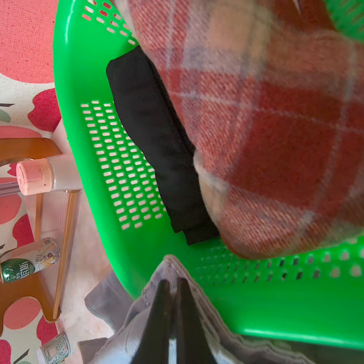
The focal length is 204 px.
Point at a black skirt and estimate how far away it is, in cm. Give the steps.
Position in the image: (162, 148)
Edges: (120, 57), (208, 239)
Apparent size = √((208 - 120)² + (239 - 57)²) = 202 px
Physical size ≈ 17.2 cm
Distance = focal length × physical size / apparent size = 204 × 17.2 / 202 = 17.4 cm
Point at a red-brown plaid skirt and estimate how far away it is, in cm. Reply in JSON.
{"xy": [303, 126], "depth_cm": 8.4}
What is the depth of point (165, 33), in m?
0.093
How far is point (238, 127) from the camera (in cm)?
9.3
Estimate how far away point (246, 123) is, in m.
0.091
